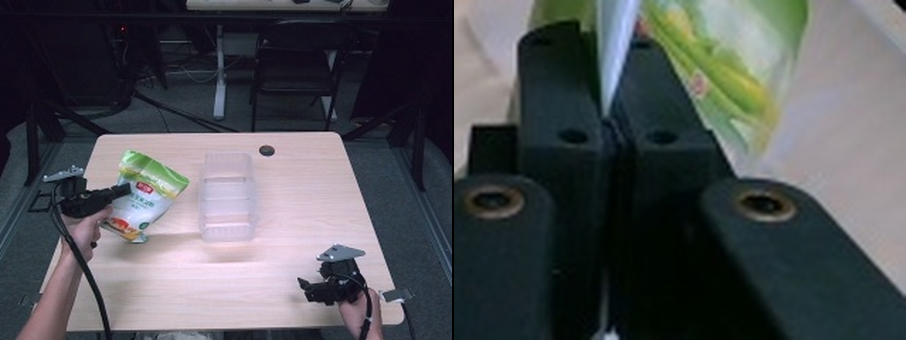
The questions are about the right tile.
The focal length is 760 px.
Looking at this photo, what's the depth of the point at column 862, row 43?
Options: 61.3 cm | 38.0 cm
38.0 cm

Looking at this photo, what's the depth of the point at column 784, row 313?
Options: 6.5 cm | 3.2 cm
6.5 cm

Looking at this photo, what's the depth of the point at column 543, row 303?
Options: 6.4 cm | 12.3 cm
6.4 cm

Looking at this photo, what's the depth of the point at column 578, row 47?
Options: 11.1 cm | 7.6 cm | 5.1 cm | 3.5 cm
11.1 cm

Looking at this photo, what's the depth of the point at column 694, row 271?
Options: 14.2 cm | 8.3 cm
8.3 cm

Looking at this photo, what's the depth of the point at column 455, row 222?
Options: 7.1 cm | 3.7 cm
7.1 cm

